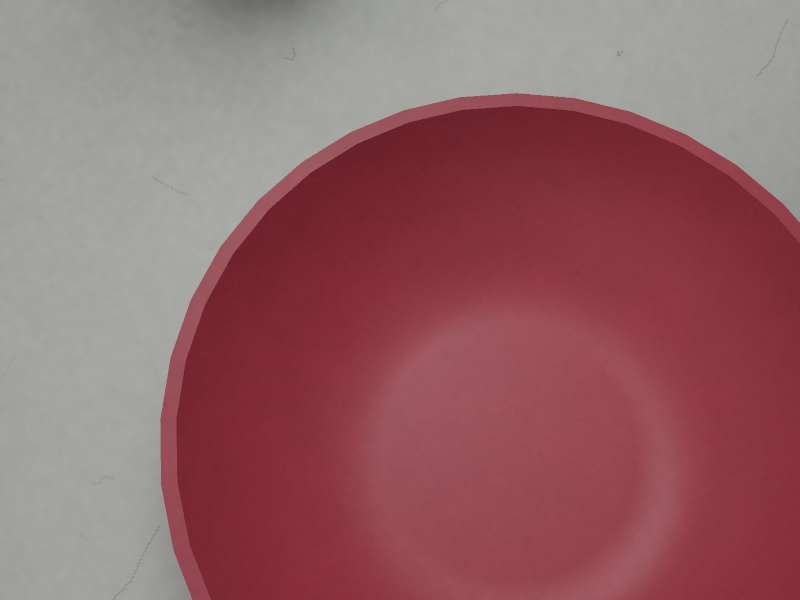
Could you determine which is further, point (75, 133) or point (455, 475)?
point (75, 133)

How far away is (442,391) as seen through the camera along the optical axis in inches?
8.52

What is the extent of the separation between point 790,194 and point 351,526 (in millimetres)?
133

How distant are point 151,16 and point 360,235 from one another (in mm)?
90

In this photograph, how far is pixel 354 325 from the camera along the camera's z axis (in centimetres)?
21.6

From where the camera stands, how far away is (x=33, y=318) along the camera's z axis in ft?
0.736

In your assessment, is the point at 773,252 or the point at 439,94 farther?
the point at 439,94

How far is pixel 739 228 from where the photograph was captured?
0.202m

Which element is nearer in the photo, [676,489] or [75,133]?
[676,489]

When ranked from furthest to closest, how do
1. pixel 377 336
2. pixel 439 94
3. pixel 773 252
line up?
pixel 439 94, pixel 377 336, pixel 773 252

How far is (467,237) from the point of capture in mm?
220

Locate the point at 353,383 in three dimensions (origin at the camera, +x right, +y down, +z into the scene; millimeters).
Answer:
(-10, 19, 216)

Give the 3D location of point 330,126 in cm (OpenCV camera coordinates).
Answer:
(-1.7, -4.3, 24.0)

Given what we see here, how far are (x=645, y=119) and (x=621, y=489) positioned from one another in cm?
8.0

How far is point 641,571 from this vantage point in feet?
0.671

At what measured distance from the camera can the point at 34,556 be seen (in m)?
0.208

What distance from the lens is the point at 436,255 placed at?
0.722 ft

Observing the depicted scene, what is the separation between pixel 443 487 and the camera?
0.689 feet

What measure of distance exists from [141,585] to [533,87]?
151 mm

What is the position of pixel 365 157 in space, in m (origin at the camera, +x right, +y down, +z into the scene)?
(-0.007, -0.030, 0.202)

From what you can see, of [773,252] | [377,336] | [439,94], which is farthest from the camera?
[439,94]

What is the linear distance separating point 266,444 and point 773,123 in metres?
0.149

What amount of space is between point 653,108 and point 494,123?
60mm
